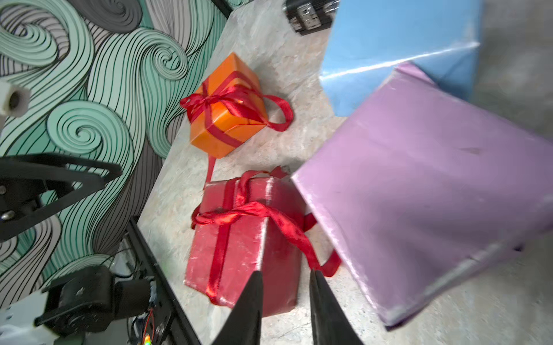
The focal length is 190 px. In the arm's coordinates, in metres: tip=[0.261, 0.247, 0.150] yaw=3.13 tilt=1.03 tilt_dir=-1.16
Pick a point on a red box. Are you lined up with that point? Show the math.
Red box: pixel (260, 249)
Going straight down, the gripper lands at: (334, 276)
Error right in the image ≈ -0.077 m
Error up in the image ≈ 0.020 m
Image right, in the arm's axes = (cos(yaw), sin(yaw)) = (cos(3.13), sin(3.13)) = (-1.000, 0.012)
Image up, in the arm's axes = (-sin(yaw), cos(yaw)) = (-0.012, -1.000)
Move = error right × image right + error up × image up = -0.077 × (-1.000, 0.012) + 0.020 × (-0.012, -1.000) = (0.077, -0.021) m
Goal = tip + move = (0.261, 0.247) + (0.077, -0.021) = (0.338, 0.226) m
Length of the move = √(0.077² + (-0.021)²) = 0.080 m
Lined up (within 0.02 m)? 0.080 ≥ 0.02, so no
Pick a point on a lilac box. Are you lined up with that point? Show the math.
Lilac box: pixel (425, 187)
Going straight down, the gripper lands at: (334, 276)
Error right in the image ≈ 0.070 m
Error up in the image ≈ 0.052 m
Image right, in the arm's axes = (cos(yaw), sin(yaw)) = (cos(3.13), sin(3.13)) = (-1.000, 0.012)
Image up, in the arm's axes = (-sin(yaw), cos(yaw)) = (-0.012, -1.000)
Move = error right × image right + error up × image up = 0.070 × (-1.000, 0.012) + 0.052 × (-0.012, -1.000) = (-0.071, -0.051) m
Goal = tip + move = (0.261, 0.247) + (-0.071, -0.051) = (0.190, 0.196) m
Length of the move = √((-0.071)² + (-0.051)²) = 0.087 m
Lined up (within 0.02 m)? 0.087 ≥ 0.02, so no
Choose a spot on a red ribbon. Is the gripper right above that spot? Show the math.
Red ribbon: pixel (252, 209)
Going straight down, the gripper lands at: (334, 276)
Error right in the image ≈ -0.086 m
Error up in the image ≈ 0.059 m
Image right, in the arm's axes = (cos(yaw), sin(yaw)) = (cos(3.13), sin(3.13)) = (-1.000, 0.012)
Image up, in the arm's axes = (-sin(yaw), cos(yaw)) = (-0.012, -1.000)
Move = error right × image right + error up × image up = -0.086 × (-1.000, 0.012) + 0.059 × (-0.012, -1.000) = (0.085, -0.060) m
Goal = tip + move = (0.261, 0.247) + (0.085, -0.060) = (0.346, 0.187) m
Length of the move = √(0.085² + (-0.060)²) = 0.104 m
Lined up (within 0.02 m)? 0.104 ≥ 0.02, so no
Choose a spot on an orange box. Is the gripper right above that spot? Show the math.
Orange box: pixel (240, 128)
Going straight down, the gripper lands at: (334, 276)
Error right in the image ≈ -0.170 m
Error up in the image ≈ 0.221 m
Image right, in the arm's axes = (cos(yaw), sin(yaw)) = (cos(3.13), sin(3.13)) = (-1.000, 0.012)
Image up, in the arm's axes = (-sin(yaw), cos(yaw)) = (-0.012, -1.000)
Move = error right × image right + error up × image up = -0.170 × (-1.000, 0.012) + 0.221 × (-0.012, -1.000) = (0.167, -0.223) m
Goal = tip + move = (0.261, 0.247) + (0.167, -0.223) = (0.428, 0.024) m
Length of the move = √(0.167² + (-0.223)²) = 0.279 m
Lined up (within 0.02 m)? 0.279 ≥ 0.02, so no
